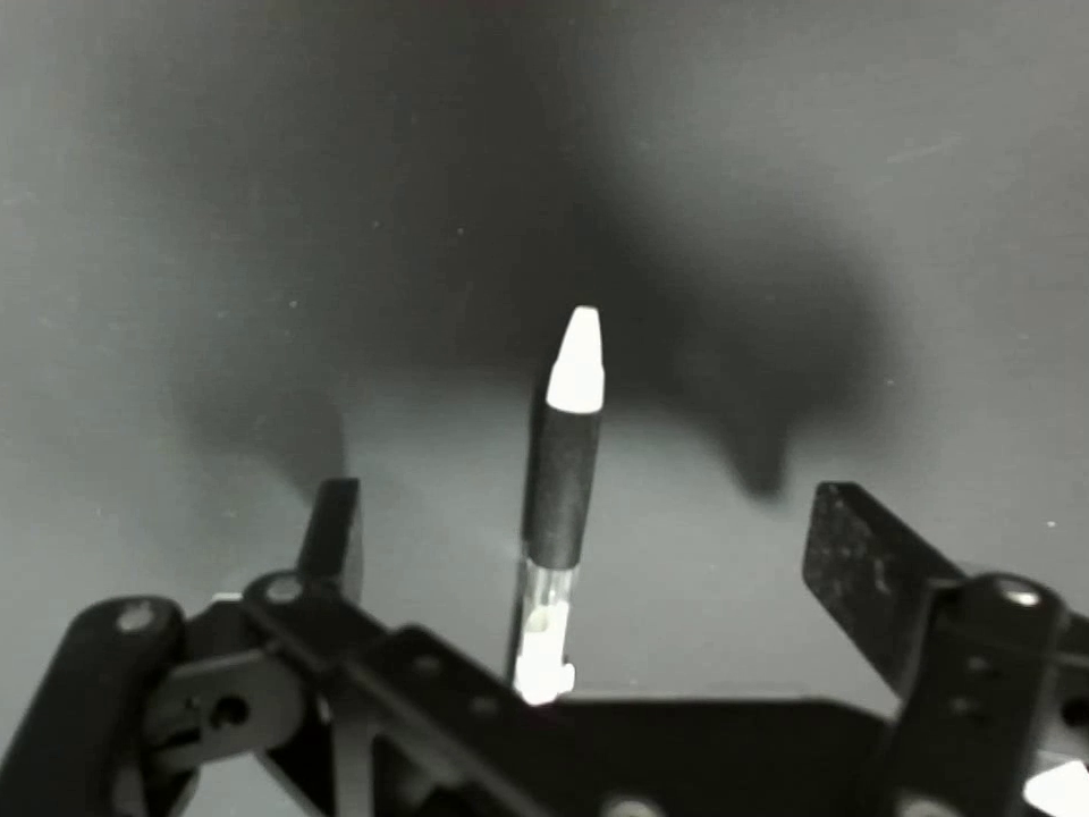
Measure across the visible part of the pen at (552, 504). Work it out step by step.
Actual size ≈ 1.4 cm
Opposite edges: (523, 501), (589, 508)
Size in pixels = √((589 - 523)² + (508 - 501)²) = 66 px
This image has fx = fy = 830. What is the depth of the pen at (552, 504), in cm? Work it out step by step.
Depth = focal length × actual size / size in pixels = 830 × 1.4 / 66 = 17.6 cm
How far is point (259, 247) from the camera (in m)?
0.154
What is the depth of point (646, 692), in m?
0.200
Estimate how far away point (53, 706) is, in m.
0.091
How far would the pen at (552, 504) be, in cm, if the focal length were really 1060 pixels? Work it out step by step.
Depth = focal length × actual size / size in pixels = 1060 × 1.4 / 66 = 22.5 cm
